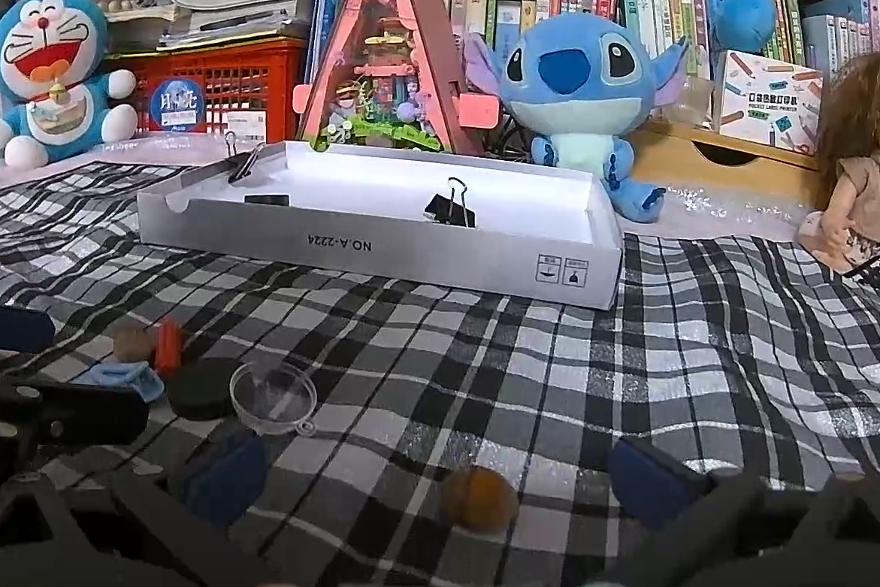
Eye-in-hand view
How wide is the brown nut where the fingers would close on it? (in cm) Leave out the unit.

2.4

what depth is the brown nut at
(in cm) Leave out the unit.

15.4

